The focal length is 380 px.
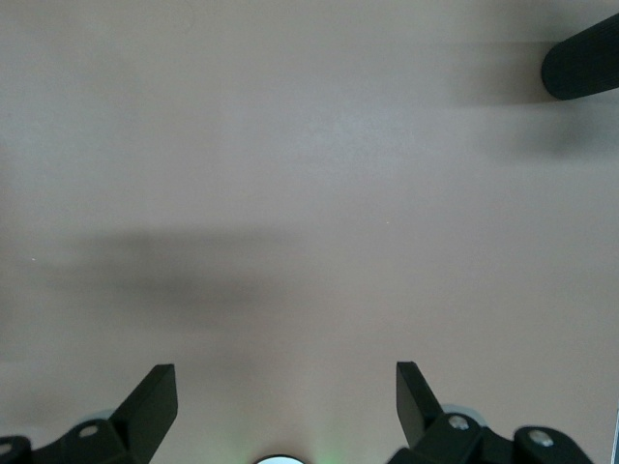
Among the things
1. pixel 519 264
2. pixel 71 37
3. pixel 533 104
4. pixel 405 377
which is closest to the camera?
pixel 405 377

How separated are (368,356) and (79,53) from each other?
71.8cm

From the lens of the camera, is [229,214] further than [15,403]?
No

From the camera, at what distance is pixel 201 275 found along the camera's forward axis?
2.188 feet

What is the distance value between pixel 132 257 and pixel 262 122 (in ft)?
1.076

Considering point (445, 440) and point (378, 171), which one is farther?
point (378, 171)

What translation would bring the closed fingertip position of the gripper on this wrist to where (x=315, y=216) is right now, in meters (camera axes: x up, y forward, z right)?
(0.090, 0.494, 0.018)

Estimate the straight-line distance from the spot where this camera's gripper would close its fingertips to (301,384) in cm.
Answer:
59.0

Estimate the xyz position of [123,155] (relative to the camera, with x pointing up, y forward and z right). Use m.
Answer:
(0.132, 0.628, -0.318)

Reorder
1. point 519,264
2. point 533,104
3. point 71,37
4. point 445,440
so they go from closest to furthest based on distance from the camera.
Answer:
point 445,440
point 71,37
point 533,104
point 519,264

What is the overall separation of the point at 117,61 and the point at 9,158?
0.807 ft

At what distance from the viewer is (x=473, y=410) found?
73.1cm

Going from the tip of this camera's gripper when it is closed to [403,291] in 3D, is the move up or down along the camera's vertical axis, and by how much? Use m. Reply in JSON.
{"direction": "down", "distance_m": 0.047}

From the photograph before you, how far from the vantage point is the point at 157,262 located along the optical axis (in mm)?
660

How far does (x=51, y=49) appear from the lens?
59.7cm

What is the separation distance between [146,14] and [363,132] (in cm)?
39.8

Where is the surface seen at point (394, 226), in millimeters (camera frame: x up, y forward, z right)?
(12, 666, 146)

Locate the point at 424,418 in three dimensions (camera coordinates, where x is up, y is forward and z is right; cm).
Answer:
(-5.7, 11.4, 3.4)

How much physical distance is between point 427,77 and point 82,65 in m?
0.569

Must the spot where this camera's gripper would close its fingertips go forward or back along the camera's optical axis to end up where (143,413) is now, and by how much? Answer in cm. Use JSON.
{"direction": "back", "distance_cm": 4.4}

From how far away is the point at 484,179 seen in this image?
65.8 centimetres

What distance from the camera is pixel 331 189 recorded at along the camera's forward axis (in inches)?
25.64

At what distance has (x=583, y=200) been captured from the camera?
0.671 metres

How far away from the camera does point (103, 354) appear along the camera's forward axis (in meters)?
0.684

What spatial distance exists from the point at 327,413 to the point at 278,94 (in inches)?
23.41

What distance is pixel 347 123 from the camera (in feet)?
2.079

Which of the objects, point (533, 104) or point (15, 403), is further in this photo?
point (15, 403)
